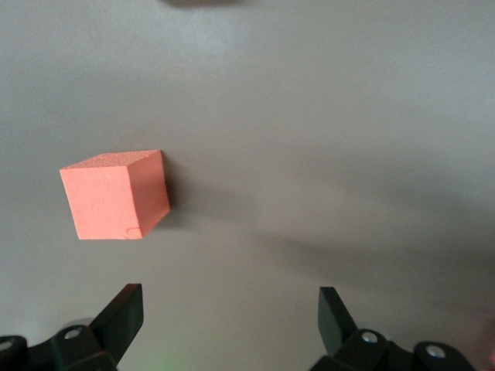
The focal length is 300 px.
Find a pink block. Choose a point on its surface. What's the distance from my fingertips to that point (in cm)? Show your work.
Where the fingertips would meet: pixel (231, 302), depth ~ 16.4 cm
Pink block: pixel (116, 191), depth ~ 23.3 cm
Ahead = object depth - fingertip depth = 23.3 - 16.4 = 6.9 cm
Right of the fingertips ~ -9.4 cm
Down from the fingertips ~ -6.0 cm
Total distance = sqrt(ahead**2 + right**2 + down**2) = sqrt(6.9**2 + (-9.4)**2 + (-6.0)**2) = 13.1 cm
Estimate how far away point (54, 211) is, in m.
0.320
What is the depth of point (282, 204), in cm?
28.0
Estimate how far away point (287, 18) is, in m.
0.231
